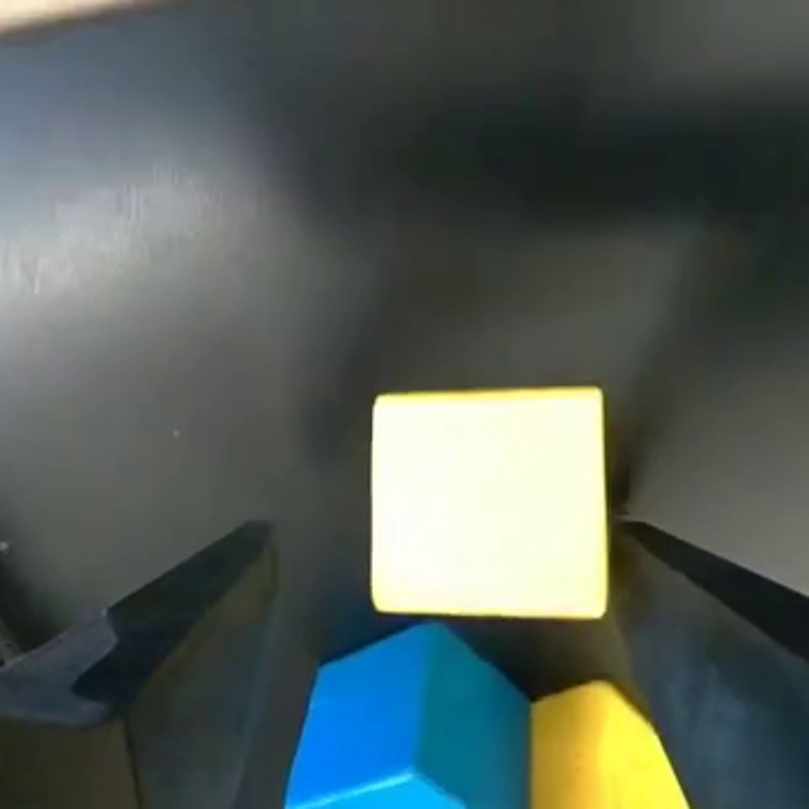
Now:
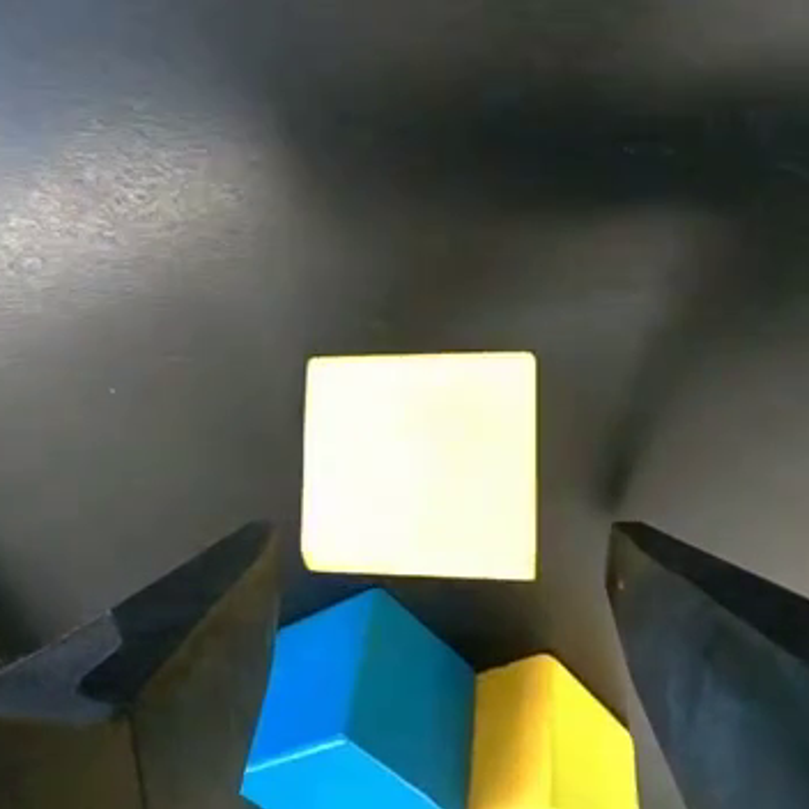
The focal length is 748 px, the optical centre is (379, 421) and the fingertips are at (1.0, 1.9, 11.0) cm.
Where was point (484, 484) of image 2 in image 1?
[551, 522]
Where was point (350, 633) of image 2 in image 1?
[407, 667]
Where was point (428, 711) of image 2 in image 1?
[489, 743]
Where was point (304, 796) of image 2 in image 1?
out of view
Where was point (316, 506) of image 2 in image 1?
[384, 547]
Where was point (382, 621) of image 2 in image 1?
[439, 654]
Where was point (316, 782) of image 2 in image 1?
out of view
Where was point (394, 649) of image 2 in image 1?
[452, 682]
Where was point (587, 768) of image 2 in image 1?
[645, 795]
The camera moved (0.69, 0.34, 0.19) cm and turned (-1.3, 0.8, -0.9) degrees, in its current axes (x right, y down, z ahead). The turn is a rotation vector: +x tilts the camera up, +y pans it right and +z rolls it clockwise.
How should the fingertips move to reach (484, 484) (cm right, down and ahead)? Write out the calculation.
Same point in image 1: (551, 522)
Lens distortion: small
Without the rotation = (551, 522) rotated by (1.3, -0.8, 0.9) degrees = (538, 507)
Shift in x = 538 − 484 = 54 px
Pixels from centre = 538 − 379 = 159 px
Depth = (focal length × move right − pixels from centre × move ahead) / shift = (748 × 0.69 − 159 × 0.19) / 54 = (516.12 − 30.21) / 54 = 485.91 / 54 = 9.0 cm
Right of the camera = (x − centre x) × depth / focal length = (484 − 379) × 9.0 / 748 = 1.3 cm
Down from the camera = (y − centre y) × depth / focal length = (484 − 421) × 9.0 / 748 = 0.8 cm
Offset = (right, down, depth) − fingertips = (1.3, 0.8, 9.0) − (1.0, 1.9, 11.0) = (0.3, -1.1, -2.0) cm
Is that point where the fingertips would close? maybe
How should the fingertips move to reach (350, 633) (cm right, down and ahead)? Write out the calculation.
Same point in image 1: (407, 667)
Lens distortion: small
Without the rotation = (407, 667) rotated by (1.3, -0.8, 0.9) degrees = (393, 649)
Shift in x = 393 − 350 = 43 px
Pixels from centre = 393 − 379 = 14 px
Depth = (focal length × move right − pixels from centre × move ahead) / shift = (748 × 0.69 − 14 × 0.19) / 43 = (516.12 − 2.66) / 43 = 513.46 / 43 = 11.9 cm
Right of the camera = (x − centre x) × depth / focal length = (350 − 379) × 11.9 / 748 = -0.5 cm
Down from the camera = (y − centre y) × depth / focal length = (633 − 421) × 11.9 / 748 = 3.4 cm
Offset = (right, down, depth) − fingertips = (-0.5, 3.4, 11.9) − (1.0, 1.9, 11.0) = (-1.5, 1.5, 0.9) cm
Is that point where the fingertips would close? maybe
